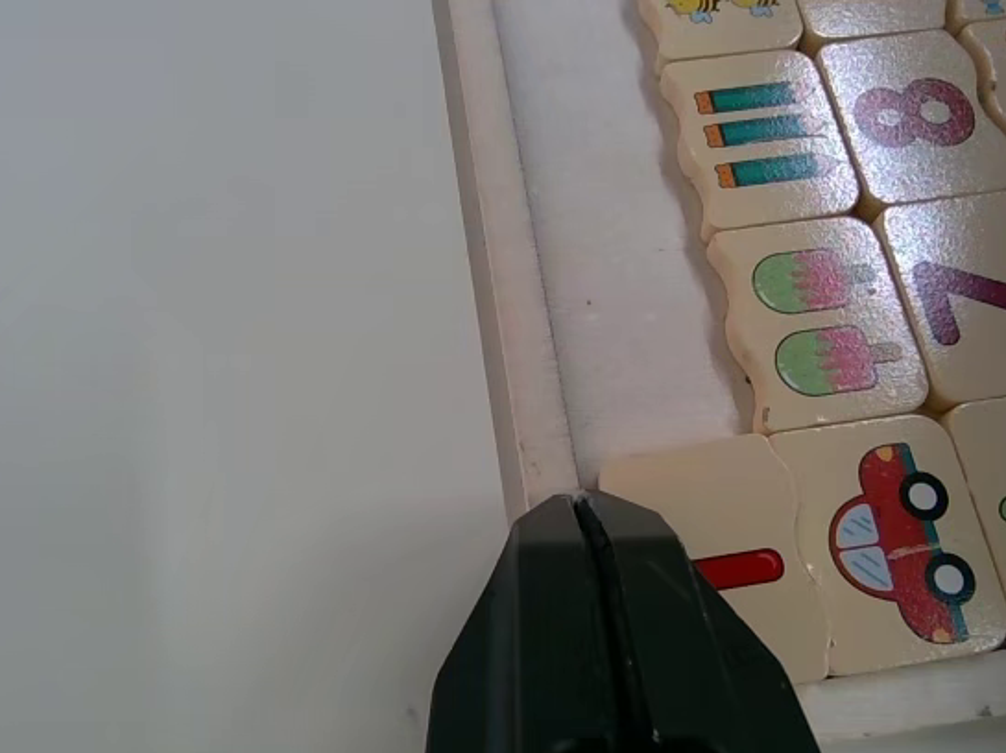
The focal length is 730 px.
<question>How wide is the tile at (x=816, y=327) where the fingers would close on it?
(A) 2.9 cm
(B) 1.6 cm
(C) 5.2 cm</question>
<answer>A</answer>
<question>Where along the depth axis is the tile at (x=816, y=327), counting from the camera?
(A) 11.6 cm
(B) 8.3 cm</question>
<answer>A</answer>
